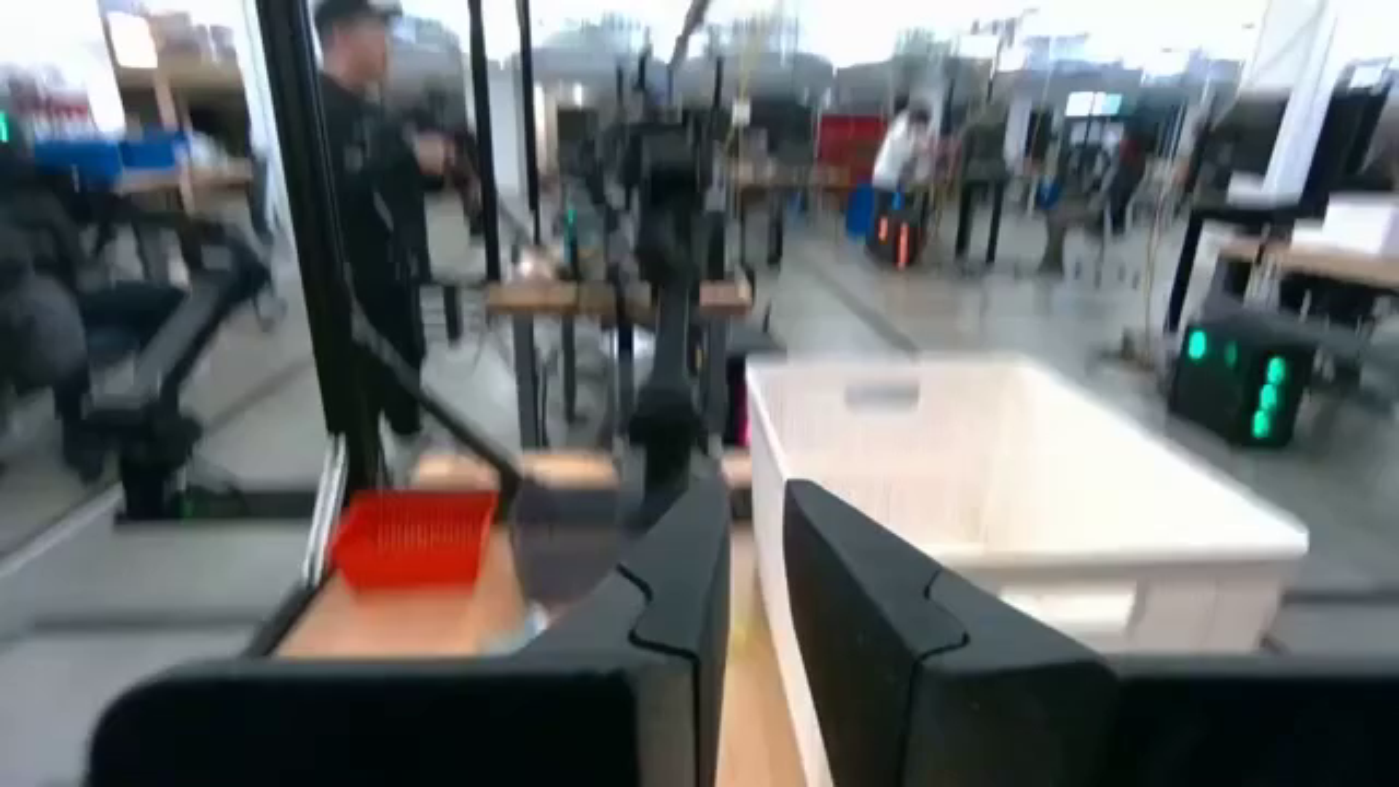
Give me the width of the basket at (429, 549), please.
Answer:
5.6 inches
Tell me the distance from the camera to the basket at (429, 549).
Answer:
26.8 inches
